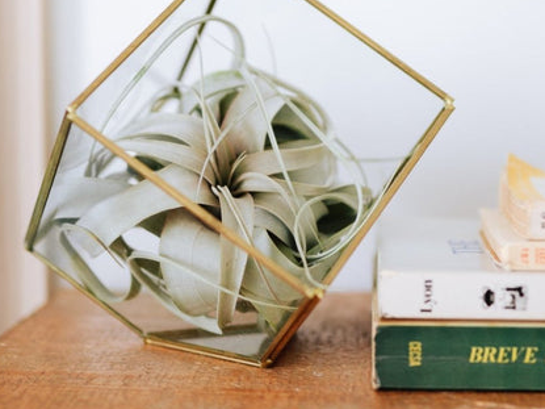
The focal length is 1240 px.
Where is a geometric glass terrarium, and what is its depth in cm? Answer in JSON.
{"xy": [231, 163], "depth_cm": 47.3}
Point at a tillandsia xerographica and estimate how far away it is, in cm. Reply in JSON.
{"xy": [221, 174], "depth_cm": 46.8}
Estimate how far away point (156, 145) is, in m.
0.46
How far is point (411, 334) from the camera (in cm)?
43.8
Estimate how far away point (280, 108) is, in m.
0.48
